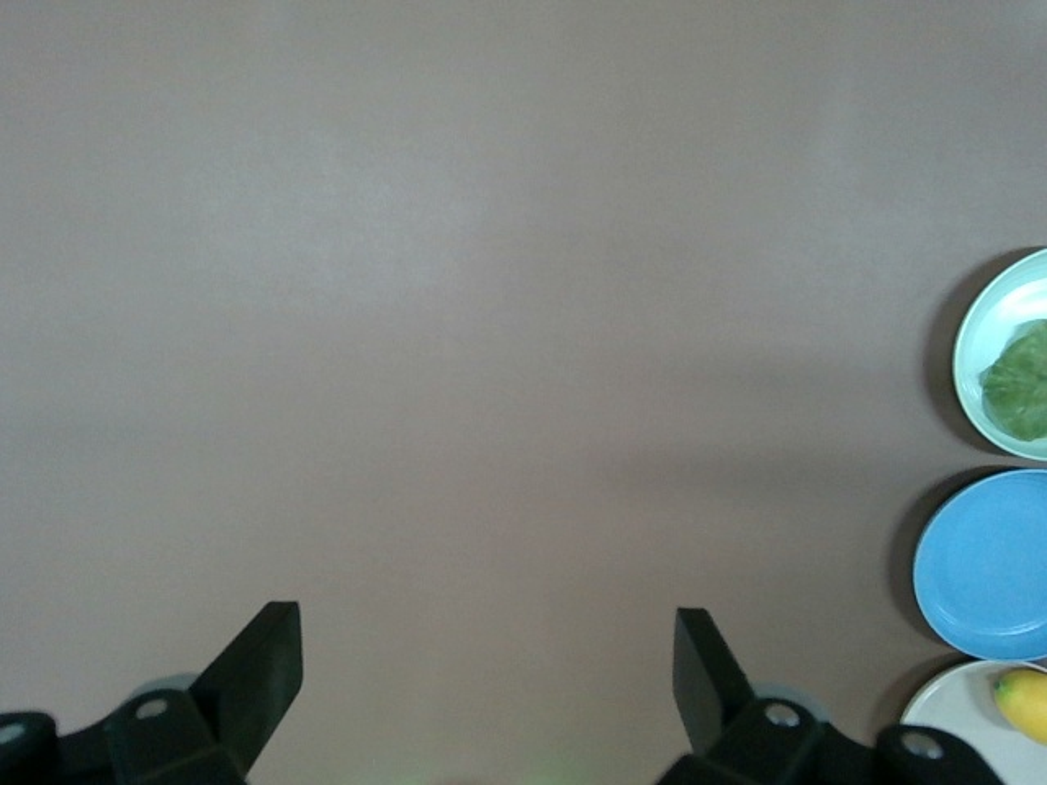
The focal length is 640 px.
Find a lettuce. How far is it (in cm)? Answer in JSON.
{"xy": [1023, 380], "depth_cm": 55.9}
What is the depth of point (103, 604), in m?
0.622
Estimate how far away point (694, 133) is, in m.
0.527
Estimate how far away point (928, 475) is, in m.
0.588
